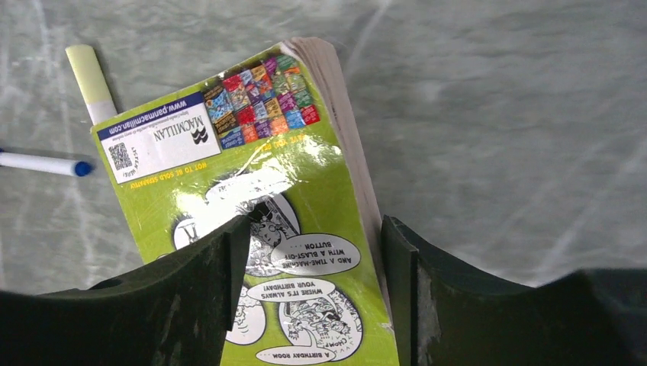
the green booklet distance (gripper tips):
5cm.
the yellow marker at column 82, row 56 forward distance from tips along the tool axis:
8cm.
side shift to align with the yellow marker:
Left: 13cm.
